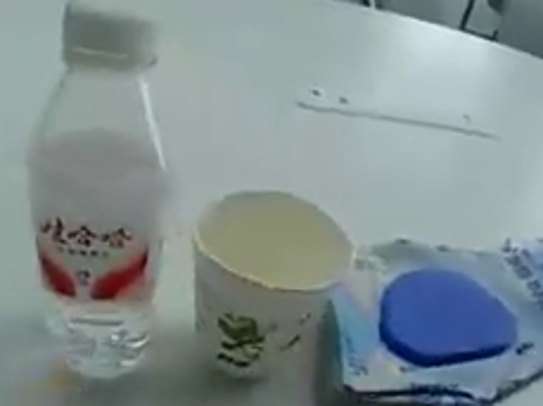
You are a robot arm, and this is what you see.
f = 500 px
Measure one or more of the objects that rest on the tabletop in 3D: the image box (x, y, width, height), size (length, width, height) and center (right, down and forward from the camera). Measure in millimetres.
white paper cup: [194, 192, 159, 186], [66, 59, 79], [-7, 48, 243] mm

